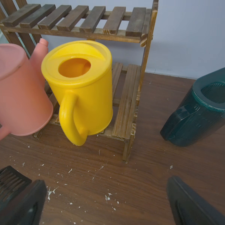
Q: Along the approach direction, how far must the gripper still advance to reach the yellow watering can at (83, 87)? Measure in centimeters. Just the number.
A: 8.4
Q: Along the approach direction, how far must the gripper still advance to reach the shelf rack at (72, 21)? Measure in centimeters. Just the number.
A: 20.7
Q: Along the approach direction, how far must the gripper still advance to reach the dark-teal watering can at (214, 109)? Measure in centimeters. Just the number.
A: 14.4
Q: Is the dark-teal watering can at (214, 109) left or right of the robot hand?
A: right
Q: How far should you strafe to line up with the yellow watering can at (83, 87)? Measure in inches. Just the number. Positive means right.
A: -0.9
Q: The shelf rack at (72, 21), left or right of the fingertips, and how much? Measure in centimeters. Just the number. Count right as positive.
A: -5.7
